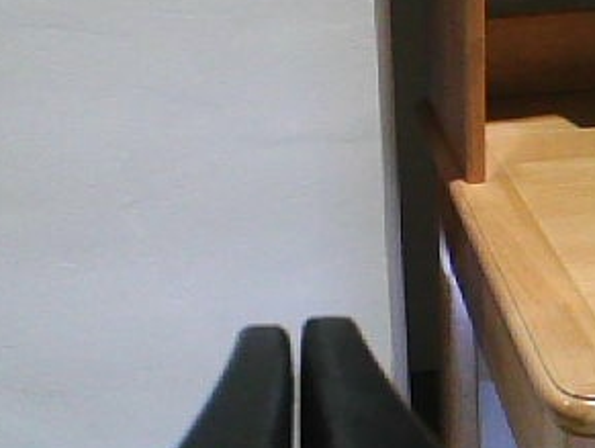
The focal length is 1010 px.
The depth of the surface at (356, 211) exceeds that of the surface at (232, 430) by 714 millimetres.
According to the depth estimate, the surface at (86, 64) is 758 millimetres from the camera.
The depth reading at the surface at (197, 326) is 852 millimetres.
